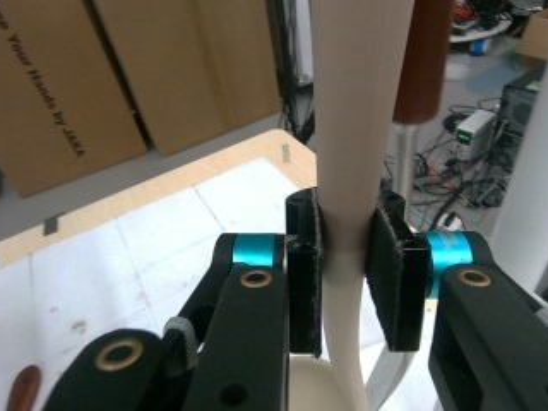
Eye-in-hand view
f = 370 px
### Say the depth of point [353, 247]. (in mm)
94

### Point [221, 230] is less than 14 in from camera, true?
Nope.

